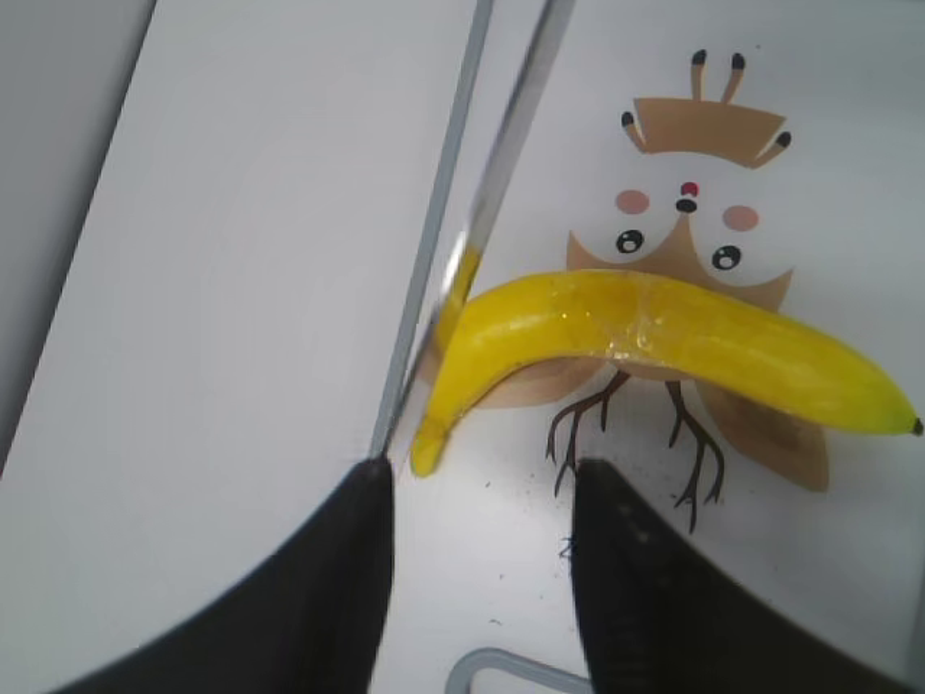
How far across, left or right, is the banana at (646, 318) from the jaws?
Right: 6.4 cm

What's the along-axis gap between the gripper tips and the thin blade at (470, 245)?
21.0 cm

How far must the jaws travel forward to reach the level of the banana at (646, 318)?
14.8 cm

